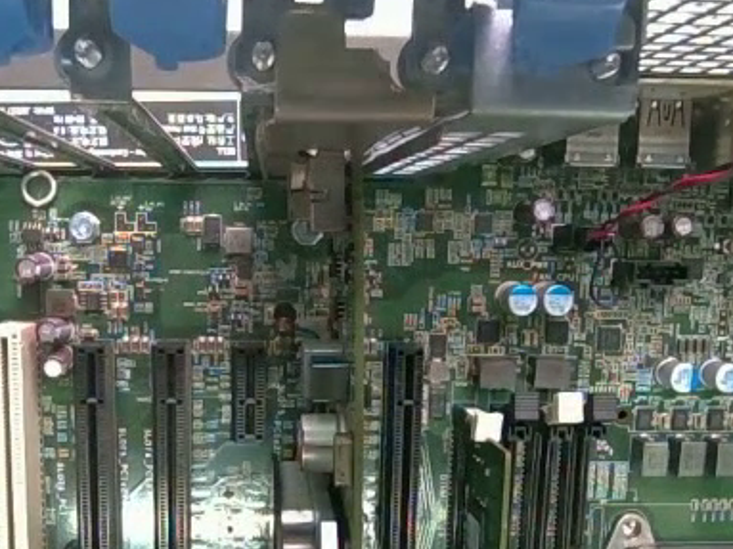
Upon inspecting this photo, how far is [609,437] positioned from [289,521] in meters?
0.11

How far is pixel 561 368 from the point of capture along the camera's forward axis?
0.680 feet

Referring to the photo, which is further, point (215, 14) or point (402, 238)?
point (402, 238)

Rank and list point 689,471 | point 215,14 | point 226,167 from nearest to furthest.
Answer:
point 215,14, point 226,167, point 689,471

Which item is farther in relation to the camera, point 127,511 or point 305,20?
point 127,511

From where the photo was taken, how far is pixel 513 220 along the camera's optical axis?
207 millimetres

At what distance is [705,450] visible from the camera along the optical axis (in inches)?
8.33

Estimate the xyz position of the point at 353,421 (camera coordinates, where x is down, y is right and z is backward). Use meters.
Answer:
(0.027, -0.003, -0.135)

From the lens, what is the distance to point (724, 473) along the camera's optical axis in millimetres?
213

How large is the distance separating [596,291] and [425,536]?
0.268ft

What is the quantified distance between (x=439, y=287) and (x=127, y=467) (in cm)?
9.7

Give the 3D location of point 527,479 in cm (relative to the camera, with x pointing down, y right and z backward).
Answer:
(5.6, 4.4, -20.9)

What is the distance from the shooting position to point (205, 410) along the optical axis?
198 mm

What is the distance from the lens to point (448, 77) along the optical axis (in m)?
0.09

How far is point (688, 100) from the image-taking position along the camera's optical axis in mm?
194

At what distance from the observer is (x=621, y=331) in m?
0.21

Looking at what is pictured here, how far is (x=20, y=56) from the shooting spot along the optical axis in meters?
0.08

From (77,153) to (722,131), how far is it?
150mm

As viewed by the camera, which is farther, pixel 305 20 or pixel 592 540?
pixel 592 540

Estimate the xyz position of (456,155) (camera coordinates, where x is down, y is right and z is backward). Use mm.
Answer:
(-22, 16, -144)

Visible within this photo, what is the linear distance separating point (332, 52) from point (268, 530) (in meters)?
0.15

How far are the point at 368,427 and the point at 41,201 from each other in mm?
105

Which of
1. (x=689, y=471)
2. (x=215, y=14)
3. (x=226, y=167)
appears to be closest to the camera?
(x=215, y=14)
